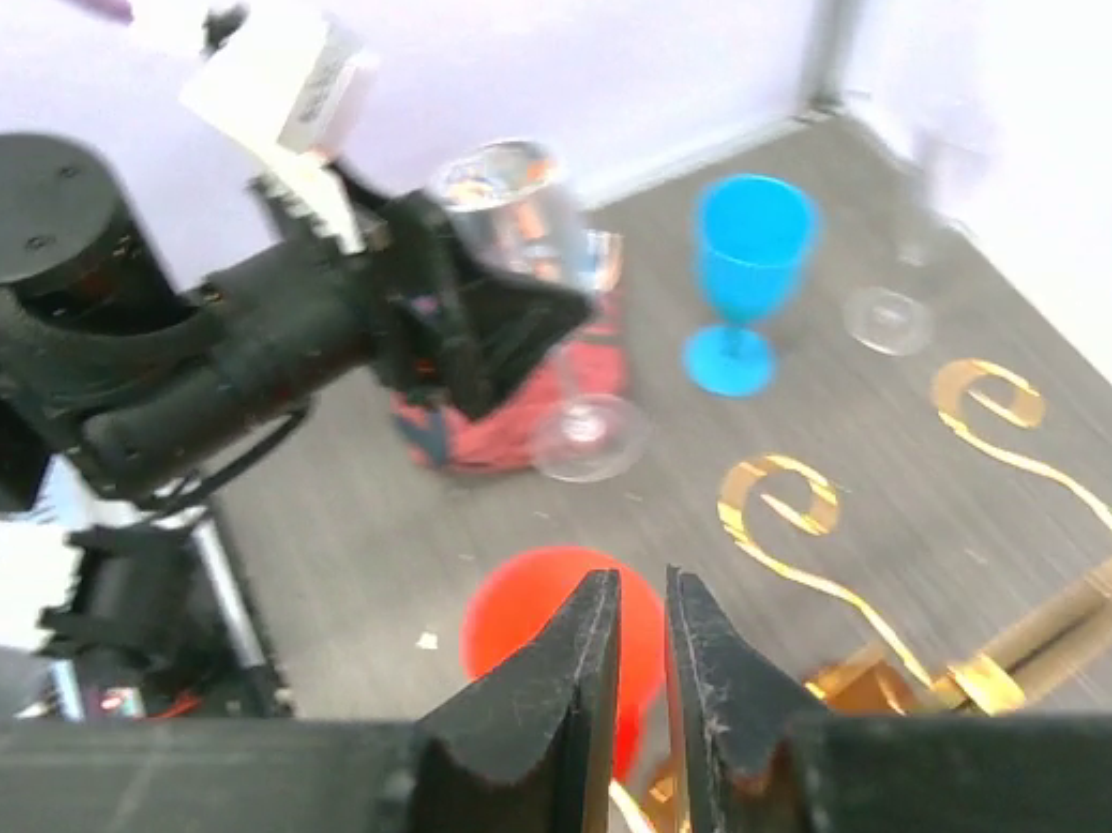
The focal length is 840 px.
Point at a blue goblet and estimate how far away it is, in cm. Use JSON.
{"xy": [757, 221], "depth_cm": 62.3}
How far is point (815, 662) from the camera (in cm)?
60.3
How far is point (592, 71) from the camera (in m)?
0.76
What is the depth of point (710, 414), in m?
0.70
